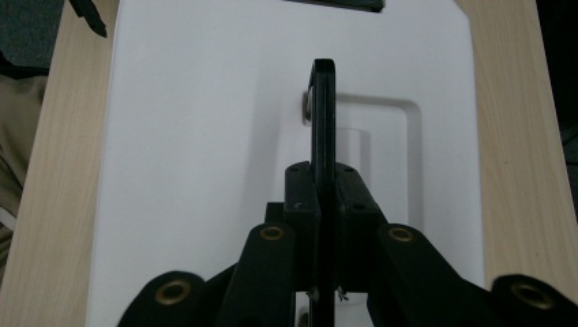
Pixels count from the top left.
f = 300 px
Is the gap between the camera and point (563, 247) smaller than 51 cm?

yep

How far away does point (511, 187) sit from the point where this was shot, in centimetres?

about 35.4 cm

What distance is point (509, 100) from the camera at, in centimetres?

about 38.1 cm

Point (87, 146) further away than point (558, 184)?

nope

Is point (494, 184) more in the foreground than point (19, 293)?

nope

I'm wondering how far point (509, 100) is from point (511, 187). Use centimetres.

about 11.6 cm

